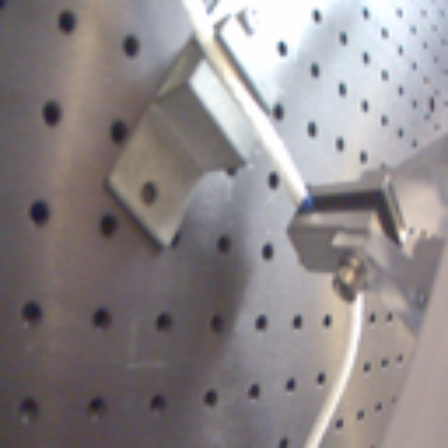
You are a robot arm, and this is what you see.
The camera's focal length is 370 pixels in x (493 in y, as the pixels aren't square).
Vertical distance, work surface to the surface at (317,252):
4.1 centimeters.
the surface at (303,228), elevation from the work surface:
3.8 centimeters.
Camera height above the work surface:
12.3 centimeters.
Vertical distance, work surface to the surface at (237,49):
2.8 centimeters.
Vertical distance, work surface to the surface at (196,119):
2.0 centimeters.
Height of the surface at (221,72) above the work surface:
2.5 centimeters.
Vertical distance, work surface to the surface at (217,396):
0.0 centimeters.
